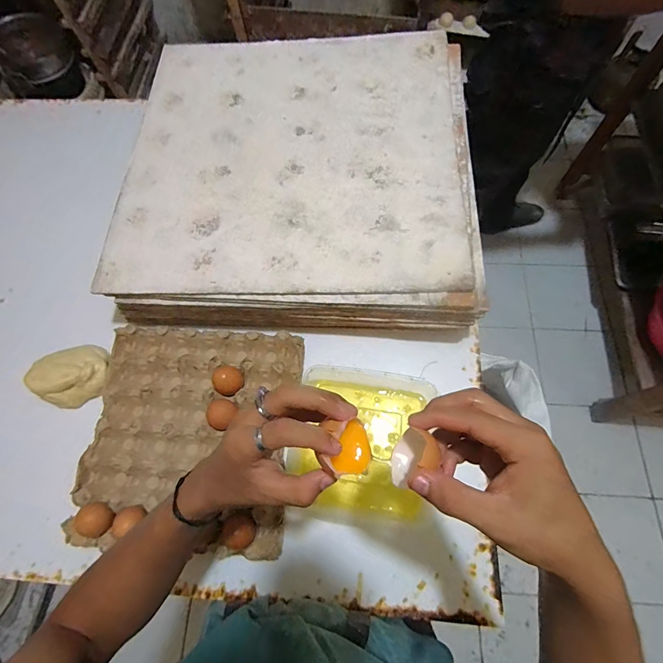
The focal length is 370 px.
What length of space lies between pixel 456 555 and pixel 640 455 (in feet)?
3.816

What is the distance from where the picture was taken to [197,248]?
0.582 metres

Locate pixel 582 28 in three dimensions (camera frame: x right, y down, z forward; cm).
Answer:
(45.1, -54.4, 65.5)

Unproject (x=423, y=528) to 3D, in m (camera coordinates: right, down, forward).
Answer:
(0.129, 0.278, 0.515)

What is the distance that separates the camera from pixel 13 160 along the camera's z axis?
39.98 inches

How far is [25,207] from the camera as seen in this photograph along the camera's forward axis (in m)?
1.197

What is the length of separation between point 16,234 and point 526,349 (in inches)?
76.11

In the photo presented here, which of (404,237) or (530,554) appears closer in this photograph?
(530,554)

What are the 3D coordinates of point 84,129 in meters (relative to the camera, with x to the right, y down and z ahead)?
(-0.635, -0.520, 0.940)

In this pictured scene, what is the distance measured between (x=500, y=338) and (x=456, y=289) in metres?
1.103

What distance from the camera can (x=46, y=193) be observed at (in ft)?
3.817

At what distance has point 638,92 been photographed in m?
1.216

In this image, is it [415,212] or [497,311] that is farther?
[497,311]

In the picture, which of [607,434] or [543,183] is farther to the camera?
[543,183]

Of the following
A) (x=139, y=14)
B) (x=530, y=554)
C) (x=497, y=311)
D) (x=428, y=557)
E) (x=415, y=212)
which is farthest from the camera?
(x=139, y=14)

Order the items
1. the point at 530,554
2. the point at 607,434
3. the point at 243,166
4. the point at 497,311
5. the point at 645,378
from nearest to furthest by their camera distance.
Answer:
the point at 530,554 → the point at 243,166 → the point at 645,378 → the point at 607,434 → the point at 497,311

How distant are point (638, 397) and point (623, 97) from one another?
3.389 feet

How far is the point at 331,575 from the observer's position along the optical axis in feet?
1.644

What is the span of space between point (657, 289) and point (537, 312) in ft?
1.228

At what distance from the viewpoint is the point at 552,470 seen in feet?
0.695

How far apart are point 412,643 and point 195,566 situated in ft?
0.995

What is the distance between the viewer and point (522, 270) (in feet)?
4.727

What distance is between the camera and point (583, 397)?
1324 millimetres
